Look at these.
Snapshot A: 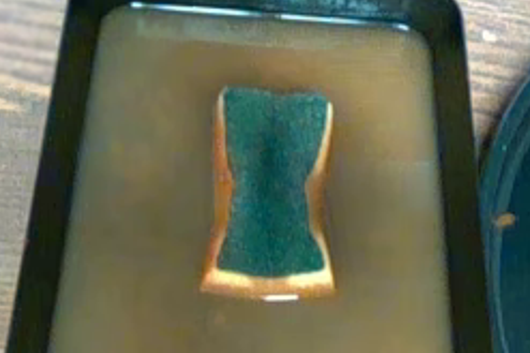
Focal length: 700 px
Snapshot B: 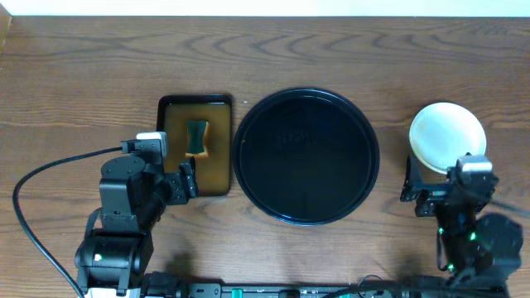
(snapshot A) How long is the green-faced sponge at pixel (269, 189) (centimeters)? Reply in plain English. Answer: I'd say 9.4 cm.
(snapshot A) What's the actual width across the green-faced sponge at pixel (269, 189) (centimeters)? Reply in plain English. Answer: Roughly 4.7 cm.
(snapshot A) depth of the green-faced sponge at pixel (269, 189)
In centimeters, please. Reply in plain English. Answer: It's roughly 30.1 cm from the lens.
